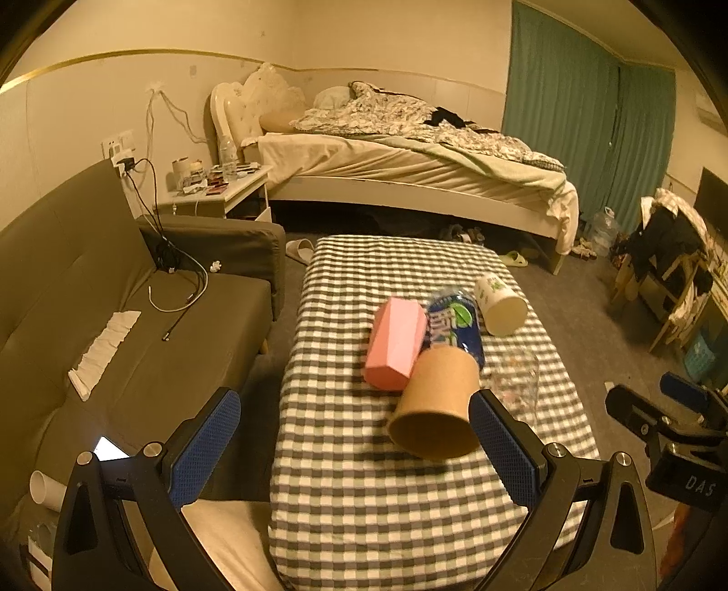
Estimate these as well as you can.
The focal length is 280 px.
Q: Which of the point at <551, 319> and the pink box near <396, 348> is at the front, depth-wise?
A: pink box near <396, 348>
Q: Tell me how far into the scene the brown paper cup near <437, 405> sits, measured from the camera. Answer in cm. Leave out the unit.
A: 20.9
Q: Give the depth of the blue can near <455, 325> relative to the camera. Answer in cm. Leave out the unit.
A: 29.8
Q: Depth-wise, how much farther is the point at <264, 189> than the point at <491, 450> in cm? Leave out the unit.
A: 119.9
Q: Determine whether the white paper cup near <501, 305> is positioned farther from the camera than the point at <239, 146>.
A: no
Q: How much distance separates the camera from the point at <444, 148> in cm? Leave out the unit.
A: 118.4
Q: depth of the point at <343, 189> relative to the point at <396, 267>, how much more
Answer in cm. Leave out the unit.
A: 85.6
